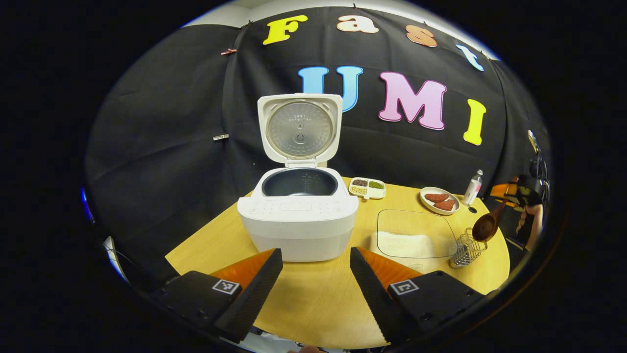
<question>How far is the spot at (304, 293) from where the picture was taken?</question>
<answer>9.6 inches.</answer>
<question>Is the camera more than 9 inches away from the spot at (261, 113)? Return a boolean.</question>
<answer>True</answer>
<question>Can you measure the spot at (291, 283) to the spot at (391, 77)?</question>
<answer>36.8 inches.</answer>
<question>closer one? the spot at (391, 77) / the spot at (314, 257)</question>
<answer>The spot at (314, 257).</answer>
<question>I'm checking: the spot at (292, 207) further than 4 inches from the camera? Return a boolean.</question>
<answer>True</answer>
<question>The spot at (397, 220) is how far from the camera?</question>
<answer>17.9 inches.</answer>
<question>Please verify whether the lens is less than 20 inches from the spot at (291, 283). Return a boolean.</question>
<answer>True</answer>
